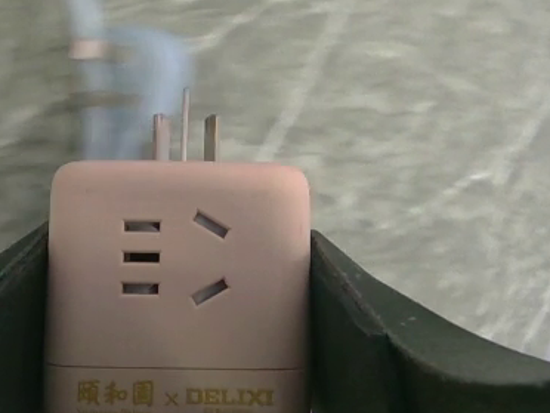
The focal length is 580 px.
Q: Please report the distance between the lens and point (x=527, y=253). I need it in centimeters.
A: The depth is 50.5 centimeters.
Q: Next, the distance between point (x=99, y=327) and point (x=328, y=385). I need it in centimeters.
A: ~4.6 centimeters
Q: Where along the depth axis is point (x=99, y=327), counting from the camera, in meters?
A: Maybe 0.113 meters.
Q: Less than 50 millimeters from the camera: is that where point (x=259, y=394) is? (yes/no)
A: no
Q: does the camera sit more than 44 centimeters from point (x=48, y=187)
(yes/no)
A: no
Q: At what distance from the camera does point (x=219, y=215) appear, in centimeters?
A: It's 11.8 centimeters away.
